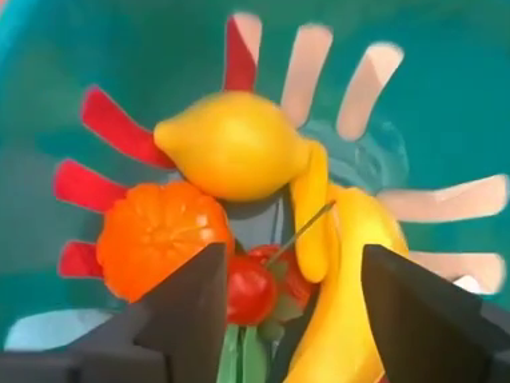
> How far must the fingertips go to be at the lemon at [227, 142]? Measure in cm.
6.6 centimetres.
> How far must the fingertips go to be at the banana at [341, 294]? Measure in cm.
5.8 centimetres.
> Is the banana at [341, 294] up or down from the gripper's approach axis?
Down.
